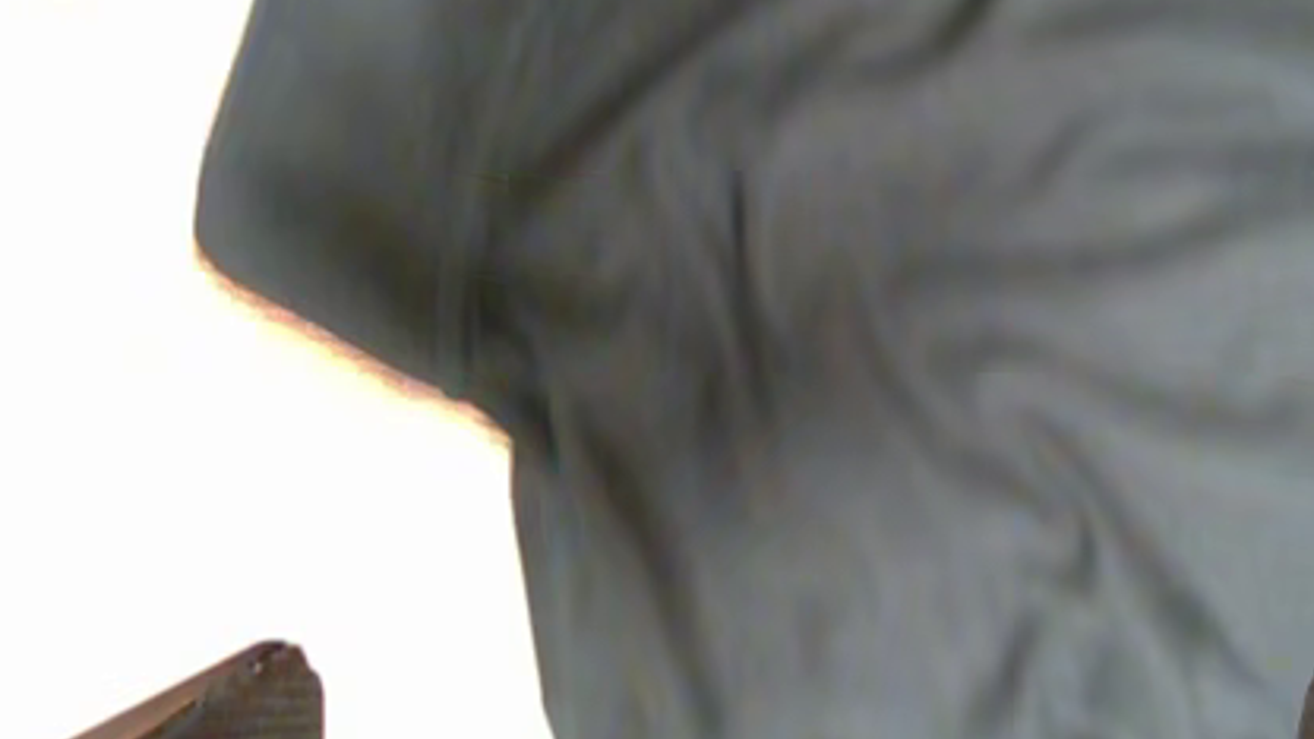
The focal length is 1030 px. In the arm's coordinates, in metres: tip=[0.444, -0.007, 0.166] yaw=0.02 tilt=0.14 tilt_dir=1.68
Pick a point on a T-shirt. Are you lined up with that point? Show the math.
T-shirt: pixel (1075, 187)
Spot straight below the gripper: (821, 259)
Gap right in the image ≈ 0.061 m
Gap up in the image ≈ 0.019 m
Image right, in the arm's axes = (cos(yaw), sin(yaw)) = (cos(0.02), sin(0.02)) = (1.000, 0.020)
Image up, in the arm's axes = (-sin(yaw), cos(yaw)) = (-0.020, 1.000)
Move = gap right × image right + gap up × image up = 0.061 × (1.000, 0.020) + 0.019 × (-0.020, 1.000) = (0.061, 0.020) m
Target = tip + move = (0.444, -0.007) + (0.061, 0.020) = (0.505, 0.013) m
Length of the move = √(0.061² + 0.020²) = 0.064 m
Lined up (within 0.02 m)? 0.064 ≥ 0.02, so no
